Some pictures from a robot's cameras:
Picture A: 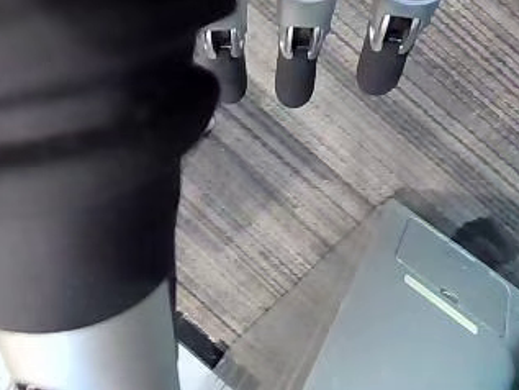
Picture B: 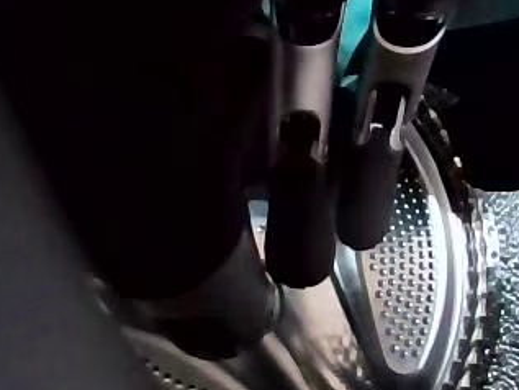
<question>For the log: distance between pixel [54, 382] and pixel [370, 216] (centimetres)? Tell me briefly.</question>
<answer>The distance from pixel [54, 382] to pixel [370, 216] is 7.3 cm.</answer>
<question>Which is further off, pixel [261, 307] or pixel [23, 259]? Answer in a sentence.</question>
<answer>Between pixel [23, 259] and pixel [261, 307], the one that lies farther from the camera is pixel [261, 307].</answer>
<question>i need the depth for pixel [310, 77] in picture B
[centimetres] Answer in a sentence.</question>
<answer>Pixel [310, 77] in picture B is at a depth of 9.1 cm.</answer>
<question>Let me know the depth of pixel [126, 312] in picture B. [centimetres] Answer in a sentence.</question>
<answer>Pixel [126, 312] in picture B appears at a camera distance of 8.0 cm.</answer>
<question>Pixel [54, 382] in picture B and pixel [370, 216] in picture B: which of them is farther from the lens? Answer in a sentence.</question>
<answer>Between pixel [54, 382] in picture B and pixel [370, 216] in picture B, the object deeper in the scene is pixel [370, 216] in picture B.</answer>
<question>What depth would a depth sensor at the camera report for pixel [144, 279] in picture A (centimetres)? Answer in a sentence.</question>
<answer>Seen from the camera, pixel [144, 279] in picture A lies at a depth of 6.8 cm.</answer>
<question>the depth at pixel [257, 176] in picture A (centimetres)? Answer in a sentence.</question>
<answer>From where the picture was taken, pixel [257, 176] in picture A is about 70.4 cm away.</answer>
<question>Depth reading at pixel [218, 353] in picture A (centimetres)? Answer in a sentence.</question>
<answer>Pixel [218, 353] in picture A is at a depth of 98.0 cm.</answer>
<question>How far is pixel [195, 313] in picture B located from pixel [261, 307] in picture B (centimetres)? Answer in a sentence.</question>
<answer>The distance separating pixel [195, 313] in picture B and pixel [261, 307] in picture B is roughly 1.8 cm.</answer>
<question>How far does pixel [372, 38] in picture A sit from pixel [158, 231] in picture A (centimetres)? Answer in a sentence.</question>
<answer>As the crow flies, pixel [158, 231] in picture A to pixel [372, 38] in picture A is 11.5 cm.</answer>
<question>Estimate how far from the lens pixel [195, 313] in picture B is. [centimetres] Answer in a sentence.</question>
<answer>The camera sees pixel [195, 313] in picture B at a depth of 8.7 cm.</answer>
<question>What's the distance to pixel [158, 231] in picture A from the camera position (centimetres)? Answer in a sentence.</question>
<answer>Pixel [158, 231] in picture A lies at roughly 6.6 cm from the camera.</answer>
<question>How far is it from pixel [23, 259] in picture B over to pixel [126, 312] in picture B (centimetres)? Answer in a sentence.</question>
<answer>The distance from pixel [23, 259] in picture B to pixel [126, 312] in picture B is 1.9 cm.</answer>
